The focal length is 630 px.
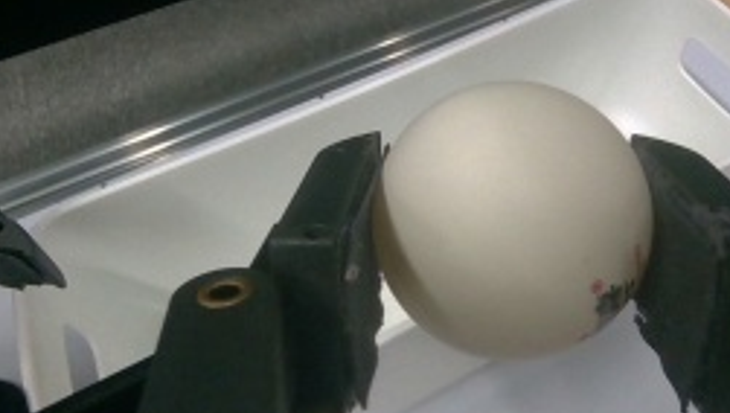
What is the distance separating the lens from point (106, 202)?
233 mm

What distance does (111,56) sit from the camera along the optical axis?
1354mm

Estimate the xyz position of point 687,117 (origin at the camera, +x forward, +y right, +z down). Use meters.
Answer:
(0.278, 0.151, -0.041)

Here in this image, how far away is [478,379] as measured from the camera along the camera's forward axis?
0.272 metres

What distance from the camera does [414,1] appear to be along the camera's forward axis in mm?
1312

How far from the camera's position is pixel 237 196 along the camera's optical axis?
25.9 centimetres

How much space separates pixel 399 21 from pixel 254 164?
114.4 cm

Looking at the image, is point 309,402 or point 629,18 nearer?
point 309,402

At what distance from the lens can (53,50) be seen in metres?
1.381

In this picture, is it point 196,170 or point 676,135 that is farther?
point 676,135

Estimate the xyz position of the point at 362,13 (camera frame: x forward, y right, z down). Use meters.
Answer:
(1.317, -0.005, -0.409)

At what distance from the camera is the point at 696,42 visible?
26.4cm

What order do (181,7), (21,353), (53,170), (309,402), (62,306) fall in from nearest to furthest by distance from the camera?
(309,402), (21,353), (62,306), (53,170), (181,7)

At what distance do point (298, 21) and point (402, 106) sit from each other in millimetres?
1131

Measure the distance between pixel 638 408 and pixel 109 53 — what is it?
4.393ft

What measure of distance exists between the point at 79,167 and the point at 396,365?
1163 mm

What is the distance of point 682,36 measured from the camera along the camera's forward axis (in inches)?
10.36

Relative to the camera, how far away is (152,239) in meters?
0.260

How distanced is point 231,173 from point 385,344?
96 mm

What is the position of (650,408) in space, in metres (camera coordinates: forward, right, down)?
(0.254, 0.117, 0.083)

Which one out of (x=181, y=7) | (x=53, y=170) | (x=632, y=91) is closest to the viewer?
(x=632, y=91)

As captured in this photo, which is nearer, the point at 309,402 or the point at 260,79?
the point at 309,402

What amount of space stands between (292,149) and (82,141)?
114.2cm
